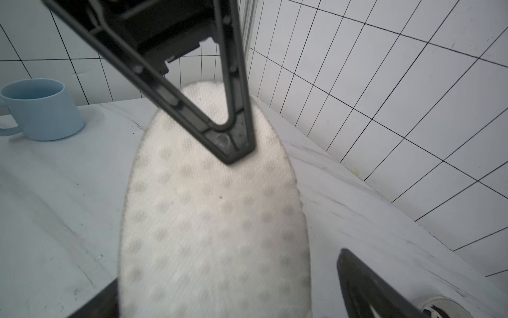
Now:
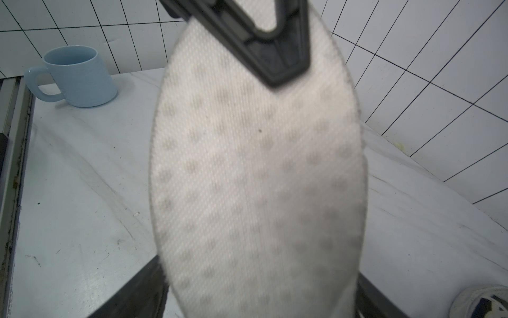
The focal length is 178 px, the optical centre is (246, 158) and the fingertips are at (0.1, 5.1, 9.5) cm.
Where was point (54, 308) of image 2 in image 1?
out of view
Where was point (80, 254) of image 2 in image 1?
[27, 311]
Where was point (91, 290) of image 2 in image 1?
out of view
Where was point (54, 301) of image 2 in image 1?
out of view
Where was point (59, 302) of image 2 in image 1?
out of view
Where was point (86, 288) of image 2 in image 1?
out of view
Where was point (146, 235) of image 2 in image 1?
[109, 280]
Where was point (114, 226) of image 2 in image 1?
[72, 273]
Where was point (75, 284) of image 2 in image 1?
out of view
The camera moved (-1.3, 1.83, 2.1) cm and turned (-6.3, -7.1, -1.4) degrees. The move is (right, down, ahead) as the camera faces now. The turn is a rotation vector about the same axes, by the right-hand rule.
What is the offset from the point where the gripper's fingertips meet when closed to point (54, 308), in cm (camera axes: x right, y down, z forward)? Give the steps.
Same point in image 1: out of view, so can't triangulate
Depth ≈ 19.5 cm
Right of the camera ≈ -21.1 cm
Down from the camera ≈ 15.3 cm
From the fingertips = (right, down, depth) - fingertips = (-21.1, 15.3, 19.5) - (0.1, 5.1, 9.5) = (-21.2, 10.2, 10.0) cm
Between the fingers? no
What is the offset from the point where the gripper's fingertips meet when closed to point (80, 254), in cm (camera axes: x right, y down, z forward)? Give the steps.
Same point in image 1: (27, 311)
Lens distortion: small
With the camera's turn undone = (27, 311) rotated by (6.3, 7.1, 1.4) degrees = (85, 260)
Disparity in y = 260 - 254 = 6 px, too small to triangulate
Depth ≈ 22.8 cm
Right of the camera ≈ -21.4 cm
Down from the camera ≈ 11.5 cm
From the fingertips = (right, down, depth) - fingertips = (-21.4, 11.5, 22.8) - (0.1, 5.1, 9.5) = (-21.5, 6.4, 13.3) cm
Between the fingers? no
